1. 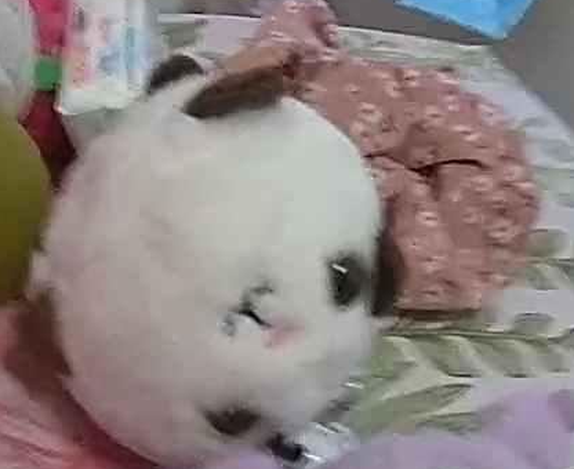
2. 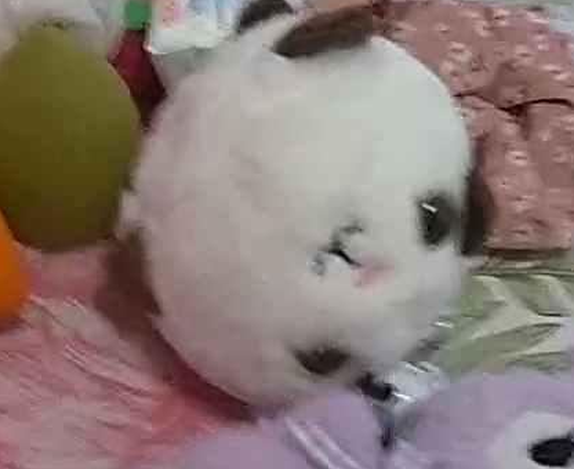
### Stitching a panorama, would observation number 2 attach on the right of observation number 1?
no

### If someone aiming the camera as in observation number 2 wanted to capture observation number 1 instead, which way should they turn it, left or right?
right

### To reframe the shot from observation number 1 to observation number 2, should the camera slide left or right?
left

